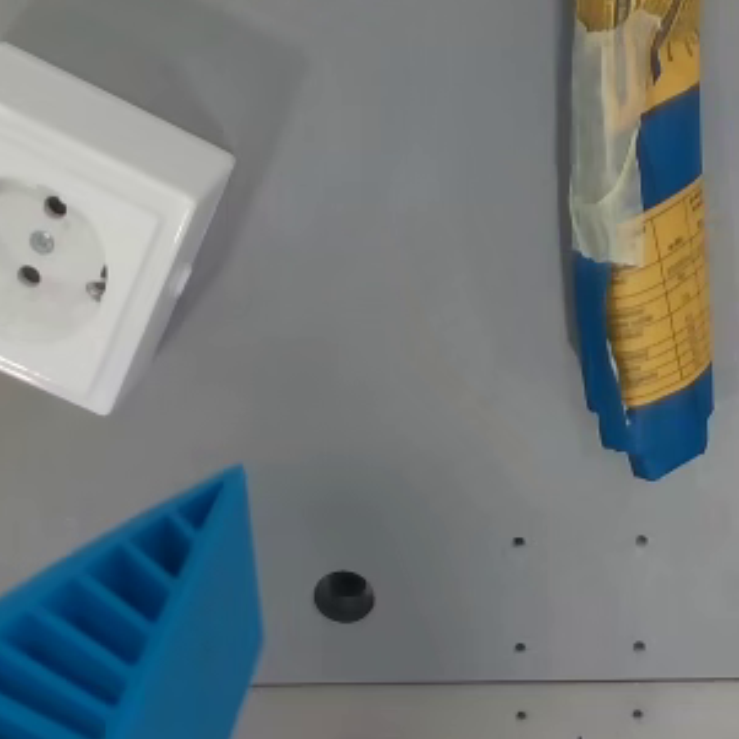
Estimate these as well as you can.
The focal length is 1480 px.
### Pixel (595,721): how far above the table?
0.0 inches

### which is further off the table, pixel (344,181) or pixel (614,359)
pixel (614,359)

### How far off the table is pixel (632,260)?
1.4 inches

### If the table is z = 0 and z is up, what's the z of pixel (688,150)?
0.7 inches

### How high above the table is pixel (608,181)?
1.5 inches

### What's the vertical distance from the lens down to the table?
15.2 inches

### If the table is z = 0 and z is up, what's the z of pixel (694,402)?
1.1 inches

